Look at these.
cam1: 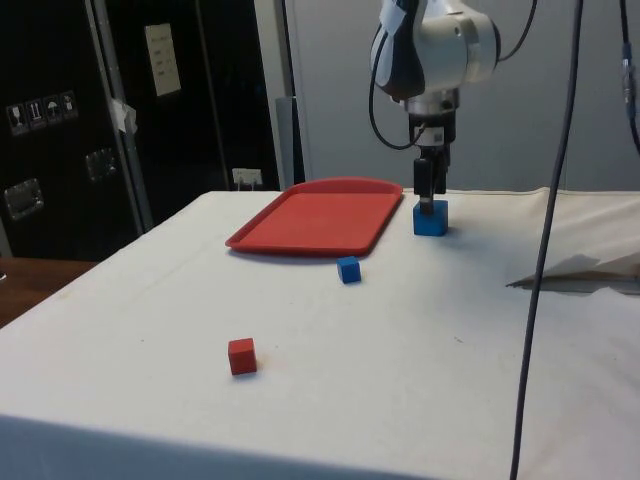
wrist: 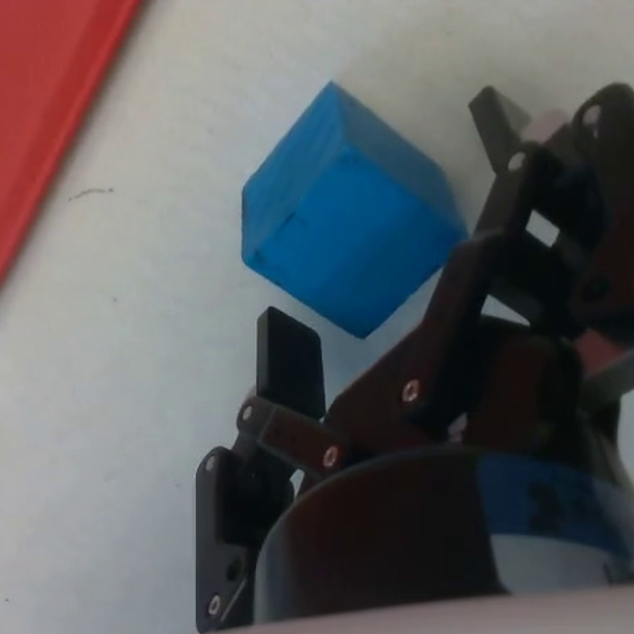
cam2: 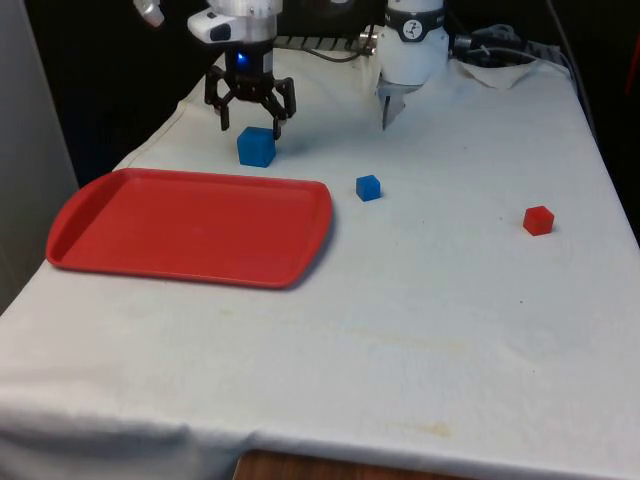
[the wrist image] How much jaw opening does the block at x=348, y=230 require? About 6.6 centimetres, judging by the image.
